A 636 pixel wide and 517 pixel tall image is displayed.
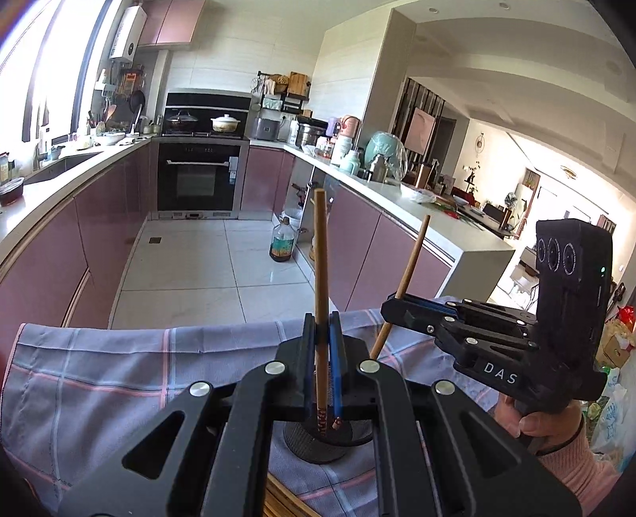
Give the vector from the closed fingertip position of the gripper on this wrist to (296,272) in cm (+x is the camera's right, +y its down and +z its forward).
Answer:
(-17.6, 8.1, 172.8)

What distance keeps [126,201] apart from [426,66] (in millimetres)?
3479

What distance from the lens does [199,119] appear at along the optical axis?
1945 millimetres

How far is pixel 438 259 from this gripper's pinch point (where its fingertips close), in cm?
73.9

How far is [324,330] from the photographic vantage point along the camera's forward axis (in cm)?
11.4

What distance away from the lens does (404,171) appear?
1643 millimetres

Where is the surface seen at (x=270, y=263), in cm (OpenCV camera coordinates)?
(-38.0, 5.0, 187.3)

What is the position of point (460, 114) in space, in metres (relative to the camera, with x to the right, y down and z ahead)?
(2.642, -2.680, 3.465)

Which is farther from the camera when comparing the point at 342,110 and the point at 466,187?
the point at 466,187

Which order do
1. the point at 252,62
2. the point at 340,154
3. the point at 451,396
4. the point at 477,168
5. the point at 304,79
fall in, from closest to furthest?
the point at 451,396 → the point at 340,154 → the point at 252,62 → the point at 304,79 → the point at 477,168

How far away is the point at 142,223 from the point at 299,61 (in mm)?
2394

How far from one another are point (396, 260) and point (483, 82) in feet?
8.96

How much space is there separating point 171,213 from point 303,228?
133.3 cm

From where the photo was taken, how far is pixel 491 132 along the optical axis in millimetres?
3565

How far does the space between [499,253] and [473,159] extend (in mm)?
4212

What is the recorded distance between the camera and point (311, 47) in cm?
205.2

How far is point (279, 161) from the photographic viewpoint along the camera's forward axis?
2.19 m

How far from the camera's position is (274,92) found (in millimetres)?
2205

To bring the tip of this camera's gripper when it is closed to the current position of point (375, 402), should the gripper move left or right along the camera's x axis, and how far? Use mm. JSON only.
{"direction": "right", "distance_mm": 18}

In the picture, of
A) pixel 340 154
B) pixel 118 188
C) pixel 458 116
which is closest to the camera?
pixel 118 188

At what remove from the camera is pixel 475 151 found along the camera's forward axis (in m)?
3.77

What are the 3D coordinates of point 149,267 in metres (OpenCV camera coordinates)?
(-1.224, 0.072, 1.447)

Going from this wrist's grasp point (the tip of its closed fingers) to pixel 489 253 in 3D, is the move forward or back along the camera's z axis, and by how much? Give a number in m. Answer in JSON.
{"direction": "forward", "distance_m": 0.658}

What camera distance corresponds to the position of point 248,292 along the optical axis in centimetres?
154.2

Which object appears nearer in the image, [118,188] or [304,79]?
[118,188]

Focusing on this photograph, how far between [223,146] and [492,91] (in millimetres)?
3479

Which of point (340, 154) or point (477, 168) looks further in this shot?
point (477, 168)
